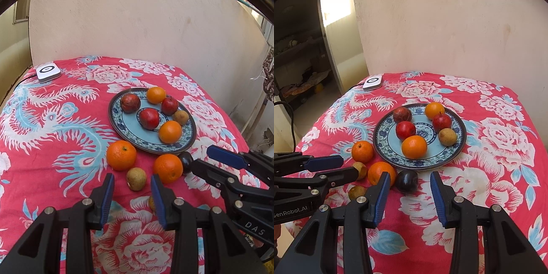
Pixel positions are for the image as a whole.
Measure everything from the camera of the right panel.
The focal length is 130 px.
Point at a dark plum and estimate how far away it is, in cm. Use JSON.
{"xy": [407, 181], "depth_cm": 14.1}
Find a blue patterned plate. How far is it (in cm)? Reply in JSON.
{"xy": [390, 145], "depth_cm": 20.1}
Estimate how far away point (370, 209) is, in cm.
7.2
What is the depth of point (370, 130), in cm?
23.4
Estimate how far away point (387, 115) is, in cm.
23.9
